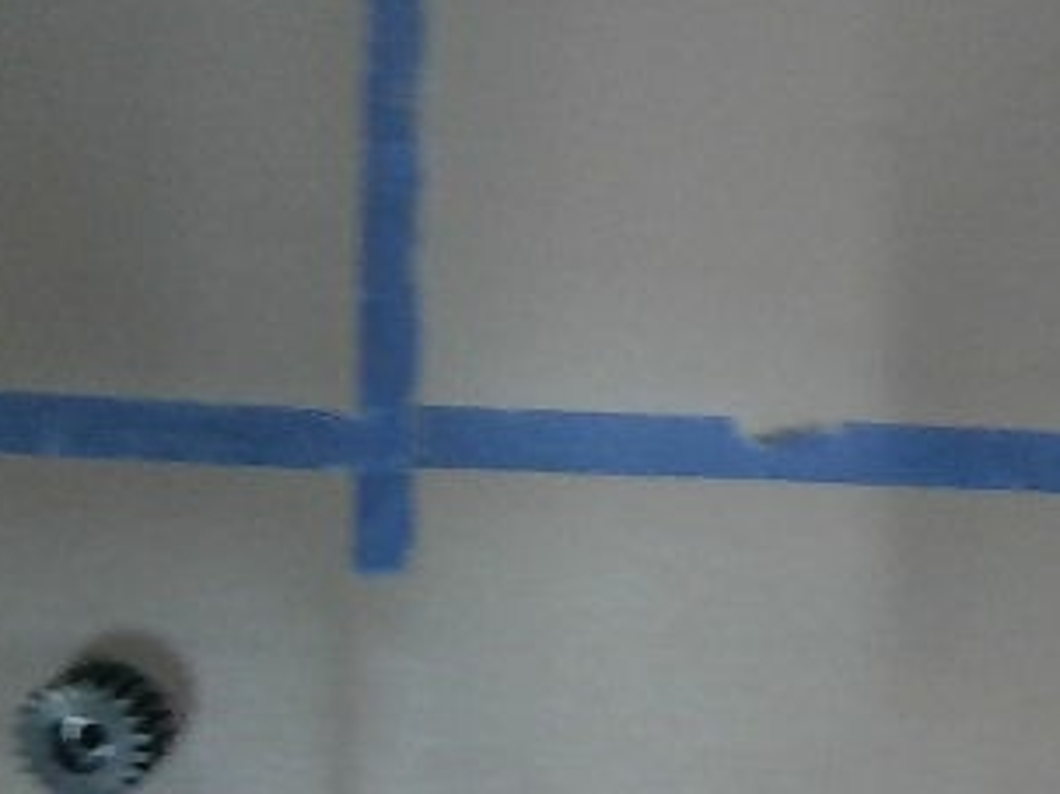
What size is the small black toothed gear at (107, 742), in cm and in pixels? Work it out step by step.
True size ≈ 2.3 cm
Edges: (49, 684), (143, 778)
Size in pixels = √((143 - 49)² + (778 - 684)²) = 133 px
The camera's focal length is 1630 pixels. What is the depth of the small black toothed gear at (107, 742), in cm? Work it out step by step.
Distance = focal length · true size / size in pixels = 1630 · 2.3 / 133 = 28.2 cm
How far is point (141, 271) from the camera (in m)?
0.27
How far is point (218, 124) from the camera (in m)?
0.27
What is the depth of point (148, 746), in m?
0.29
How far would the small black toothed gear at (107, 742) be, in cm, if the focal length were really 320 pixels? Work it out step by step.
Distance = focal length · true size / size in pixels = 320 · 2.3 / 133 = 5.5 cm
